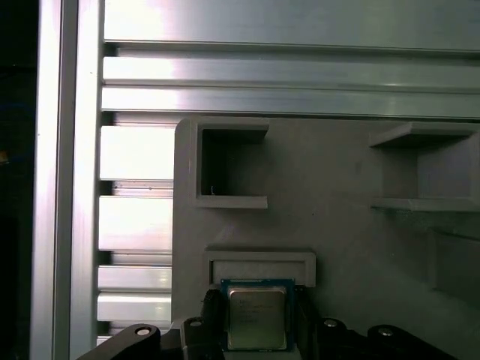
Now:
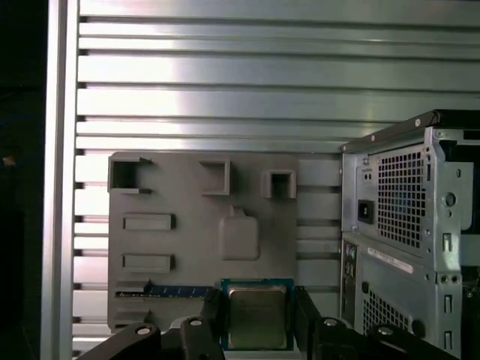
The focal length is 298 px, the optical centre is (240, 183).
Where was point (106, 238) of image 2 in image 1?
[161, 298]
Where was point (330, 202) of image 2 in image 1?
out of view
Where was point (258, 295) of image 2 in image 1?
moved
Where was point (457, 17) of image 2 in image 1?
out of view
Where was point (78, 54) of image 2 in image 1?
out of view
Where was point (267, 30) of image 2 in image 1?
out of view
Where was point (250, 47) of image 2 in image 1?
out of view
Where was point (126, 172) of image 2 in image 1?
[211, 157]
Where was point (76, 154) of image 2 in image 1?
[98, 121]
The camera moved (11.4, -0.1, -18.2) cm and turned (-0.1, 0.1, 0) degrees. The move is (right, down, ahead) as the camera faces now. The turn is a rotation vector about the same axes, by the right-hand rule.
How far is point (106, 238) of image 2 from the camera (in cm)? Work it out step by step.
Match in image 1: (161, 298)
Lens distortion: small
Corrected for the turn = (161, 298) rotated by (0.1, -0.1, 0) degrees = (160, 297)
Shift in y = 297 - 238 = 59 px
Pixels from centre = 297 - 183 = 114 px
Depth = (focal length * move down - pixels from centre * move ahead) / shift = (298 * (-0.1) - 114 * (-18.2)) / 59 = (-29.8 - (-2074.8)) / 59 = 2045 / 59 = 34.7 cm
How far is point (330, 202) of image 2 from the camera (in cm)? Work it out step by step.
Match in image 1: out of view, so can't triangulate
Depth ≈ 35.4 cm
